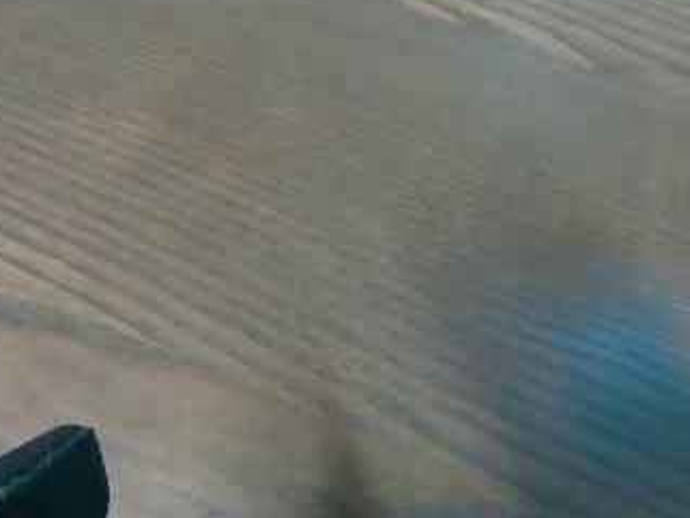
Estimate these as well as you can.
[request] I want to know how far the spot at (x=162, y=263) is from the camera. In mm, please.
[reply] It's 234 mm away.
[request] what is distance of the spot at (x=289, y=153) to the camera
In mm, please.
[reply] Roughly 258 mm.
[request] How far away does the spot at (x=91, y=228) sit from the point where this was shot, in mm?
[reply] 241 mm, roughly.
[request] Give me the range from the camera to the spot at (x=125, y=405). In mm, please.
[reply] About 210 mm.
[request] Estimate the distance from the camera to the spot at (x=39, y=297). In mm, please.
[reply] Around 228 mm.
